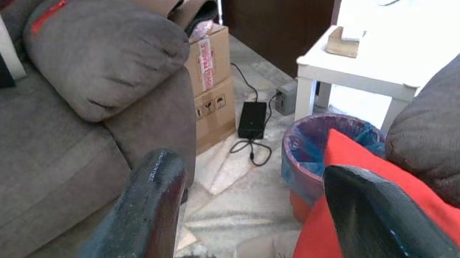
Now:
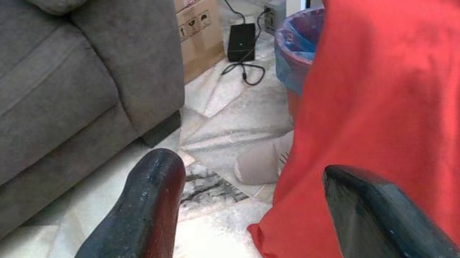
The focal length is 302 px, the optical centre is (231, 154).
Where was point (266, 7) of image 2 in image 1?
[278, 91]
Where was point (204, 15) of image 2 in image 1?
[220, 98]
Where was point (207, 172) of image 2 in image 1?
[207, 255]
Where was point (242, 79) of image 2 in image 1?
[249, 158]
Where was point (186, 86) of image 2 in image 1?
[197, 158]
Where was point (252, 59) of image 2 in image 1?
[261, 138]
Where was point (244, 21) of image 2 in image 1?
[256, 97]
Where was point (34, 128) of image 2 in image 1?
[54, 217]
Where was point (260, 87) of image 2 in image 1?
[265, 168]
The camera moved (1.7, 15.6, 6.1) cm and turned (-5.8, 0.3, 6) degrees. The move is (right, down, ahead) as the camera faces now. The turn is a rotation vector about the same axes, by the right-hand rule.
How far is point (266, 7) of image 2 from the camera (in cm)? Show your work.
Match in image 1: (278, 91)
Lens distortion: small
Corrected for the turn = (278, 91) rotated by (5.8, -0.3, -6) degrees = (269, 54)
Parallax in y = 54 - 7 = 47 px
Pixels from centre = 54 - 154 = -100 px
Depth = (focal length * move down - pixels from centre * move ahead) / parallax = (302 * 15.6 - (-100) * 6.1) / 47 = (4711.2 - (-610)) / 47 = 5321.2 / 47 = 113.2 cm
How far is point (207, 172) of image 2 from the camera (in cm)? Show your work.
Match in image 1: (207, 255)
Lens distortion: small
Corrected for the turn = (207, 255) rotated by (5.8, -0.3, -6) degrees = (215, 224)
Parallax in y = 224 - 172 = 52 px
Pixels from centre = 224 - 154 = 70 px
Depth = (focal length * move down - pixels from centre * move ahead) / parallax = (302 * 15.6 - 70 * 6.1) / 52 = (4711.2 - 427) / 52 = 4284.2 / 52 = 82.4 cm
